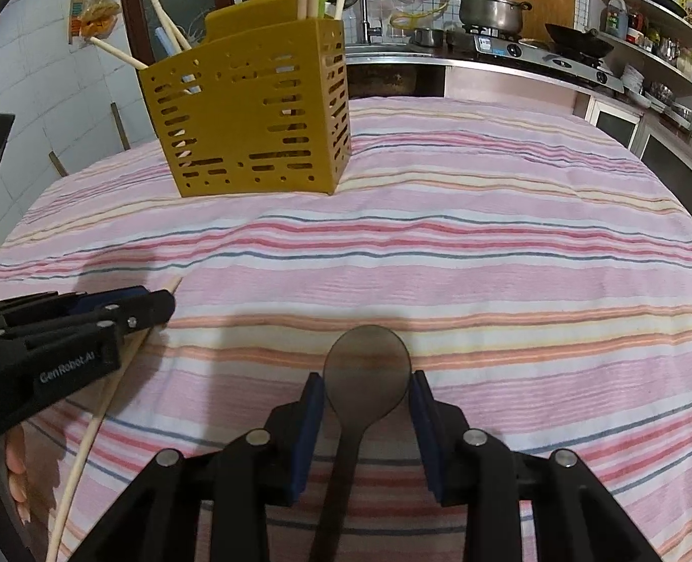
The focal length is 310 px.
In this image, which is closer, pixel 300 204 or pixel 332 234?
pixel 332 234

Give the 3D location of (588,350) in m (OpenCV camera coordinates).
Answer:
(0.119, 0.033, 0.116)

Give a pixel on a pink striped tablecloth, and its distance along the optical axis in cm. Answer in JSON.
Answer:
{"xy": [514, 249], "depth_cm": 16.5}

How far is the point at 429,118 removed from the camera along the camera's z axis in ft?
0.99

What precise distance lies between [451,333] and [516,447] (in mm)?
60

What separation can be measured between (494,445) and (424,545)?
0.176 ft

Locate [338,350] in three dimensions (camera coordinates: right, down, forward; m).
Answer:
(-0.003, 0.028, 0.124)

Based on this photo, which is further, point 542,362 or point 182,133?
point 182,133

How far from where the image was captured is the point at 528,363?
11.9 cm

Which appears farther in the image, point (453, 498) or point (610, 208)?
point (610, 208)

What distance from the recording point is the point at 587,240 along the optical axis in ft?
0.54

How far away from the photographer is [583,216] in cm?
18.2

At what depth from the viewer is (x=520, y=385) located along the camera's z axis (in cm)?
11.4

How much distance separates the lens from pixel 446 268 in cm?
16.1

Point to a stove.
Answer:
(537,54)

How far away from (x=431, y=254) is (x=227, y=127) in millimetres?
172

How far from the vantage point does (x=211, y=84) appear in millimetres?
174

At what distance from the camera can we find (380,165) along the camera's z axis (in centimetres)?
24.1
